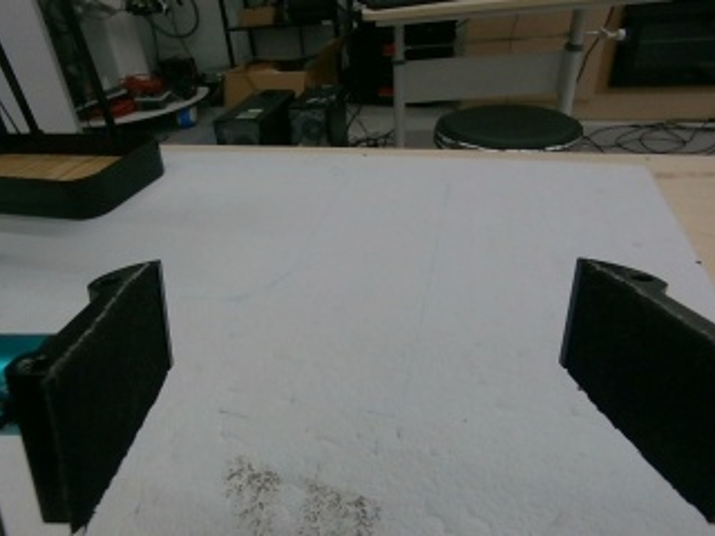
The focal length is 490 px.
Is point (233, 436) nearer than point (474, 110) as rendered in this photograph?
Yes

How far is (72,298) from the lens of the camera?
244 millimetres

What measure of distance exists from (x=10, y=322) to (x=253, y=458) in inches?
6.31

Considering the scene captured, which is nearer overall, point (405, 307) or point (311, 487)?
point (311, 487)

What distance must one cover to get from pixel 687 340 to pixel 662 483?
10.3 cm

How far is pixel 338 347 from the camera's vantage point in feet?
0.67

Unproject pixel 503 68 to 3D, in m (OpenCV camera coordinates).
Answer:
(0.503, -0.694, 1.727)

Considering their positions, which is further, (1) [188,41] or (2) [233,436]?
(1) [188,41]

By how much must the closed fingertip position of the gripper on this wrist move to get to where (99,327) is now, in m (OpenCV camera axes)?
(-0.039, 0.003, -0.041)

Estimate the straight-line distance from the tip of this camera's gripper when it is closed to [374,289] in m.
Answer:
0.13

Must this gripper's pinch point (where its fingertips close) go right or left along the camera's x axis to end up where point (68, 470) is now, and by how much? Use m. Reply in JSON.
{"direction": "left", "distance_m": 0.038}

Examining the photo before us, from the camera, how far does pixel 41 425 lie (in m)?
0.06

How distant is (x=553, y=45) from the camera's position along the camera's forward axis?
218.0 cm

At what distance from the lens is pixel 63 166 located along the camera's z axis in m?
0.39

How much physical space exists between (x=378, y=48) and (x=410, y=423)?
2.72m

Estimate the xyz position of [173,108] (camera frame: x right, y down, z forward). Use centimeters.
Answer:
(-99.9, -86.7, 254.6)

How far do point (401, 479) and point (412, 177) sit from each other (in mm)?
235

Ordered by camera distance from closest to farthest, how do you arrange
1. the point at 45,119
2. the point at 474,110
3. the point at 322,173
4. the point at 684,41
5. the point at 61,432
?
the point at 61,432 → the point at 322,173 → the point at 474,110 → the point at 45,119 → the point at 684,41

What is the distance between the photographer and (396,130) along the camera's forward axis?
1.82 metres

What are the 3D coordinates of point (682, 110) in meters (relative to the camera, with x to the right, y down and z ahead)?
(1.396, -0.681, 2.215)

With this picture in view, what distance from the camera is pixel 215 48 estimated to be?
2.88m

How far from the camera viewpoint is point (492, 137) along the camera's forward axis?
1045mm

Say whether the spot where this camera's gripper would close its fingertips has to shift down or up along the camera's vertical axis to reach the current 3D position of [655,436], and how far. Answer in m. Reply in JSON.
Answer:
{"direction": "down", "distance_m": 0.020}

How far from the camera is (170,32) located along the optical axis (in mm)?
2822

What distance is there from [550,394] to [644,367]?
4.07 inches

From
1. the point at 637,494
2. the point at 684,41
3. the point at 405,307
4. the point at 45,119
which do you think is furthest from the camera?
the point at 684,41

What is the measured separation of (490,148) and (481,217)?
2.617 feet
